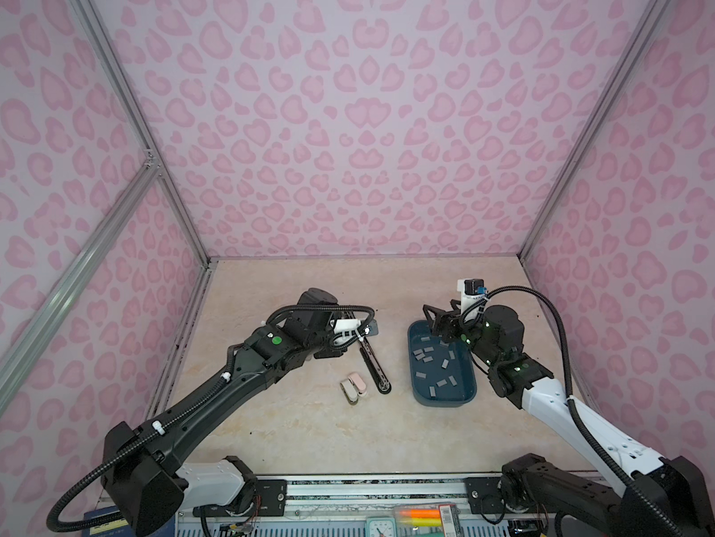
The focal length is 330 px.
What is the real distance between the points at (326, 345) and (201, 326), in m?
0.59
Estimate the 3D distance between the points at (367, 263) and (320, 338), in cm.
64.1
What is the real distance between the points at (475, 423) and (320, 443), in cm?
39.7
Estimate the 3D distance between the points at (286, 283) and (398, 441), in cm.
61.8
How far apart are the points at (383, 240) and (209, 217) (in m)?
0.61
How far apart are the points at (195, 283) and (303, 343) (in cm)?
82.5
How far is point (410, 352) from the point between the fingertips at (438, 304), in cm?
18.2
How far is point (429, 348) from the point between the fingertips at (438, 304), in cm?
22.0
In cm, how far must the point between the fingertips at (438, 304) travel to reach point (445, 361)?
23.5
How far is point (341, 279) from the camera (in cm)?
117.6
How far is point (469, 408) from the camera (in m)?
0.87
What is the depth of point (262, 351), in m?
0.51
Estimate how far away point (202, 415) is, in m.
0.44
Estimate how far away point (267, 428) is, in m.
0.85
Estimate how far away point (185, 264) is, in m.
1.15
